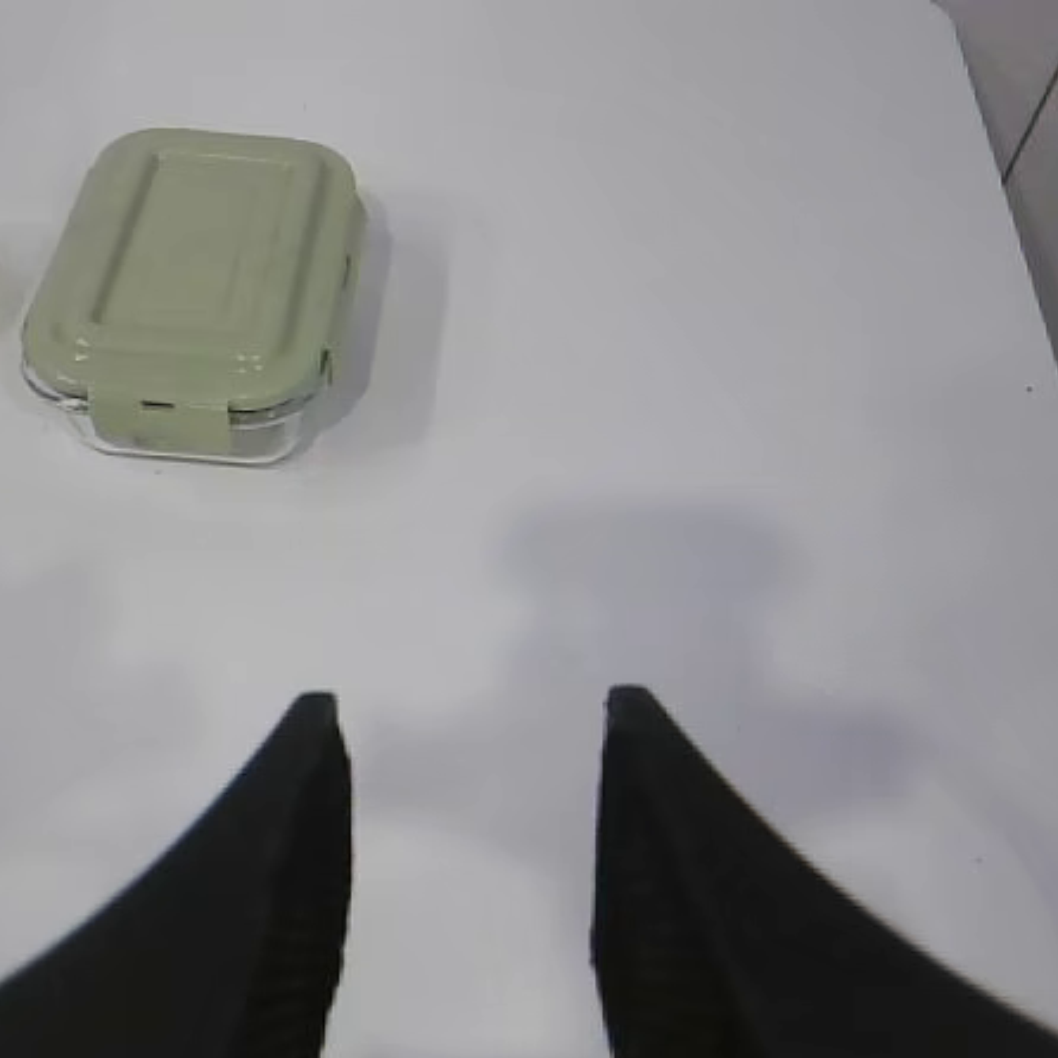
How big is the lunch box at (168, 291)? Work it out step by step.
Real size ~ 10.7 cm
Edges: (46, 275), (347, 315)
Apparent size = sqrt((347 - 46)**2 + (315 - 275)**2) = 304 px
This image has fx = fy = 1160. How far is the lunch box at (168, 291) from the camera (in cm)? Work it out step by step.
Distance = focal length * real size / apparent size = 1160 * 10.7 / 304 = 40.8 cm
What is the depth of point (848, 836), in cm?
36.5
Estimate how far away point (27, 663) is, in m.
0.38
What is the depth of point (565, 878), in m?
0.35
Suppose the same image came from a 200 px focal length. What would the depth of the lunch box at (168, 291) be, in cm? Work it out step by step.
Distance = focal length * real size / apparent size = 200 * 10.7 / 304 = 7.0 cm
